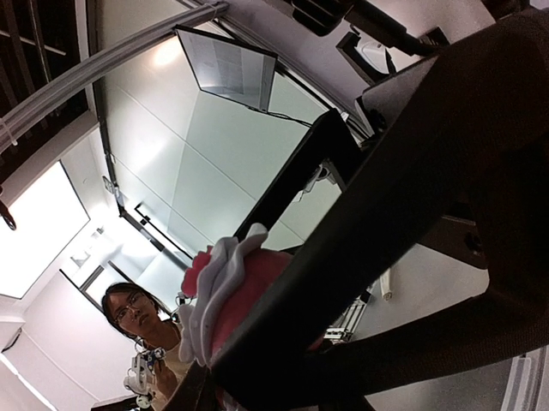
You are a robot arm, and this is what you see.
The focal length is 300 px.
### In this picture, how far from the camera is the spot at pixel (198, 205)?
About 2407 mm

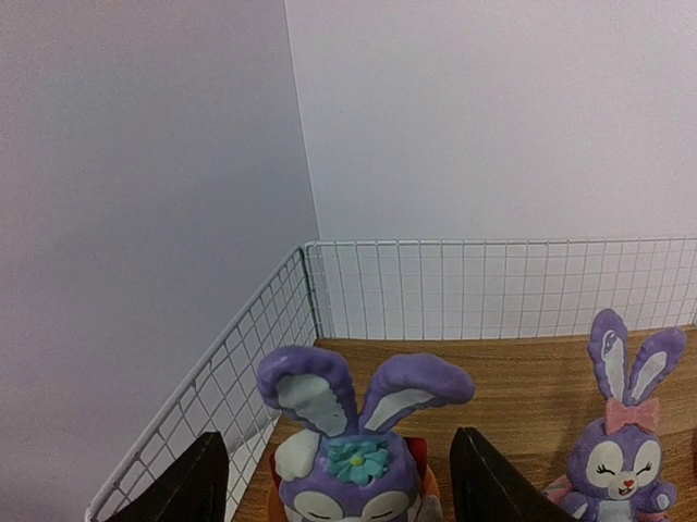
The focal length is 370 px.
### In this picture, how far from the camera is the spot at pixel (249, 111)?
About 581 mm

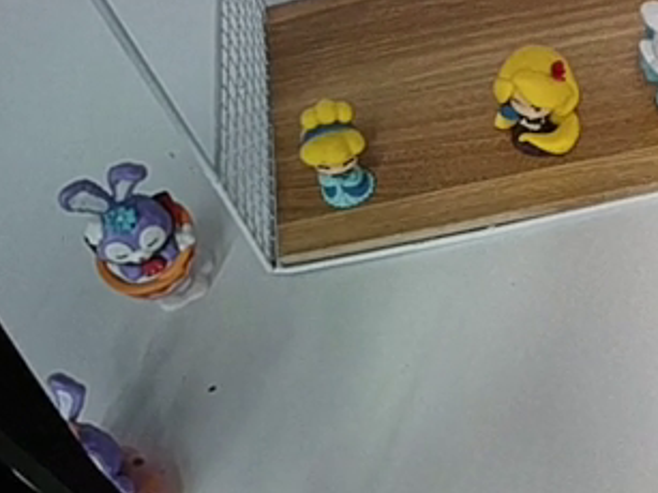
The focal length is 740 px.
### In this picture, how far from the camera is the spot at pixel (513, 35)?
About 392 mm

